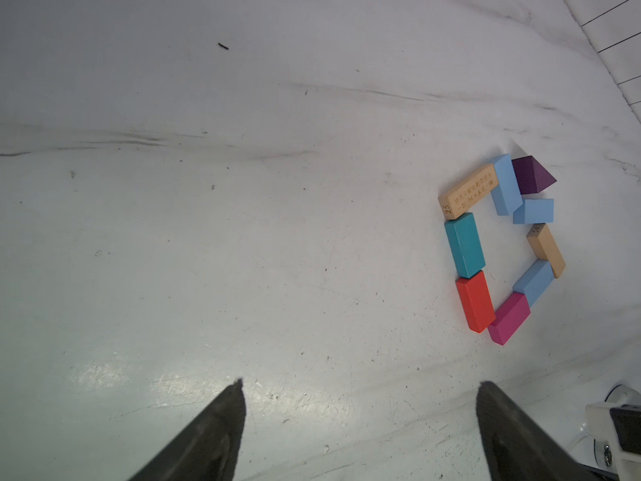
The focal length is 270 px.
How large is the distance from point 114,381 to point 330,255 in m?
0.16

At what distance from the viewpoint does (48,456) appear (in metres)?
0.18

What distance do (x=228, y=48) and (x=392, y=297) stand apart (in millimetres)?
233

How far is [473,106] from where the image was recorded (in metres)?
0.28

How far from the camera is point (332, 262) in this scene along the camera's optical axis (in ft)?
0.77

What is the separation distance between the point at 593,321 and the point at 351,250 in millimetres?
481

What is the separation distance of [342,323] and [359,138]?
0.508 feet

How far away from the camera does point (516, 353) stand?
0.34m

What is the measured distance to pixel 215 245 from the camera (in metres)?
0.20

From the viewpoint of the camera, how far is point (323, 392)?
240 mm

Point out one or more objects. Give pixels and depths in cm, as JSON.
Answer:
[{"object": "purple triangle", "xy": [532, 174], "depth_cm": 28.3}, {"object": "red block", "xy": [474, 301], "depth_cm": 28.0}]

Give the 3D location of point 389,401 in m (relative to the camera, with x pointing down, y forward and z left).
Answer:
(0.152, 0.267, -0.071)

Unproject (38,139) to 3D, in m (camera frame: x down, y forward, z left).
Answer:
(-0.052, 0.167, 0.155)

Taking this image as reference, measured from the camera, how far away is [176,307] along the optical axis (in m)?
0.20

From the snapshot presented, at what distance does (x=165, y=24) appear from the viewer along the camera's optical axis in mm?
183

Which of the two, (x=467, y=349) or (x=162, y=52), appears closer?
(x=162, y=52)

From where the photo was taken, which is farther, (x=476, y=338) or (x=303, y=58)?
(x=476, y=338)

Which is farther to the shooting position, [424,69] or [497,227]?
[497,227]
